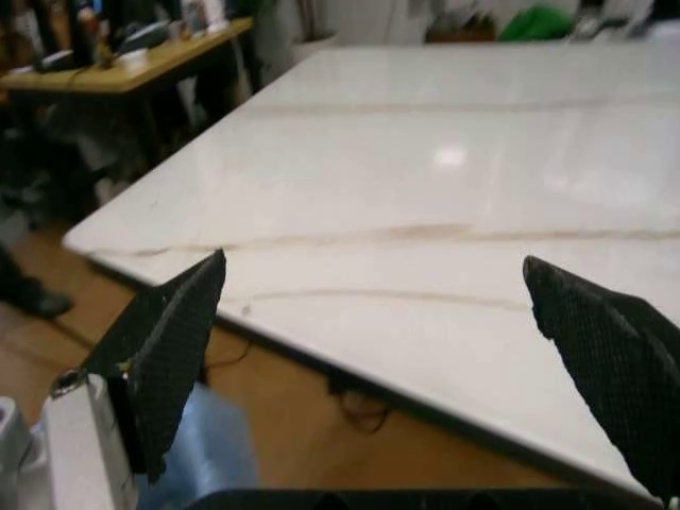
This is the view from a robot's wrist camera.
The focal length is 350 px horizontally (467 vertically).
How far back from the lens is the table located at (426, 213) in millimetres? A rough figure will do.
approx. 416 mm
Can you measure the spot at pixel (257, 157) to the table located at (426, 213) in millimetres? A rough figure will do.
approx. 311 mm
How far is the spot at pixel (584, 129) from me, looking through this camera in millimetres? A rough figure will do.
approx. 493 mm
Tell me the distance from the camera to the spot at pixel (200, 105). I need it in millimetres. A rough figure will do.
approx. 2192 mm
